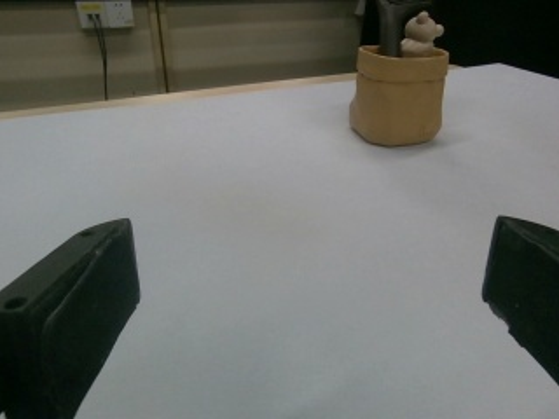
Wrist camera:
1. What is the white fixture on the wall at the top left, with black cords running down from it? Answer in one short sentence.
It is an electrical wall outlet.
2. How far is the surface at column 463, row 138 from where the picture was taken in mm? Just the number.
371
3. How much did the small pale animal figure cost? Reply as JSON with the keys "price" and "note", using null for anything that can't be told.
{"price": null, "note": "The photo doesn't show what the figure cost."}
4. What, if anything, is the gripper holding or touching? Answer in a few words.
Nothing; it's empty.
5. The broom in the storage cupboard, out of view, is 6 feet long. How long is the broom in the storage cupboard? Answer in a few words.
6 feet
